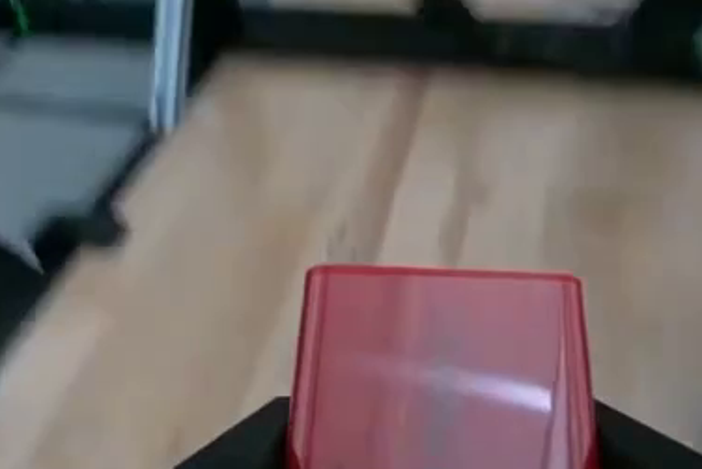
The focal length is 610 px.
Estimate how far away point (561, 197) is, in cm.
38.2
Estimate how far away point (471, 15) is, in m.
0.466
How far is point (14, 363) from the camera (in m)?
0.318
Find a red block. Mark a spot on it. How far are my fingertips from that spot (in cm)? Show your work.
Where the fingertips would meet: pixel (425, 420), depth ≈ 10.9 cm
Red block: pixel (435, 445), depth ≈ 8.0 cm
Forward = object depth − fingertip depth = 8.0 − 10.9 = -2.9 cm
Right of the fingertips ≈ -0.1 cm
Down from the fingertips ≈ -0.1 cm
Distance = √(forward² + right² + down²) = √((-2.9)² + (-0.1)² + (-0.1)²) = 2.9 cm
